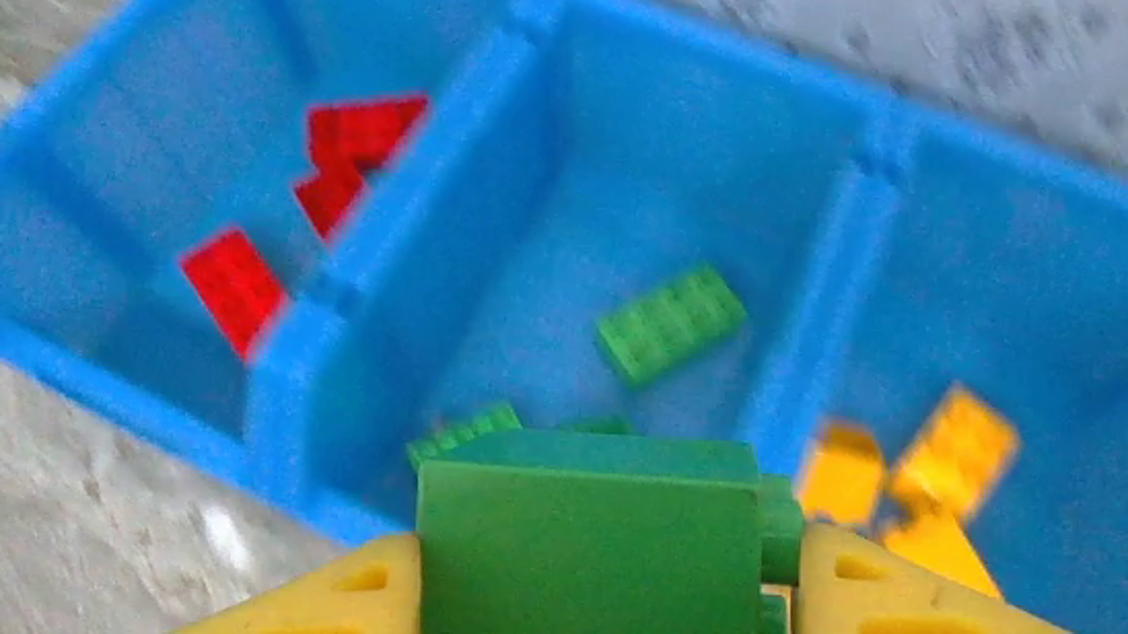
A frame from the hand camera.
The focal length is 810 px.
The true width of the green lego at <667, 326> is 3.5 cm.
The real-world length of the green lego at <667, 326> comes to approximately 6.4 cm.
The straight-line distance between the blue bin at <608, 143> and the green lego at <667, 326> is 10.0 cm.
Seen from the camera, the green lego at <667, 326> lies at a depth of 36.7 cm.
